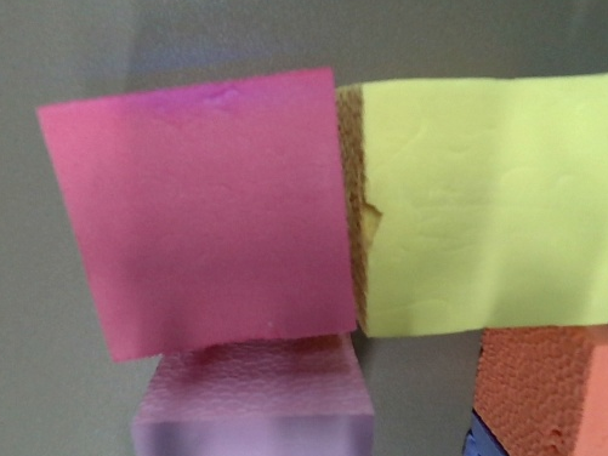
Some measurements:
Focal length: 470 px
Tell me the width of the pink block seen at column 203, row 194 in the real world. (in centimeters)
5.7 centimeters
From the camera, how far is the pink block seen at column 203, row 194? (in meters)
0.097 meters
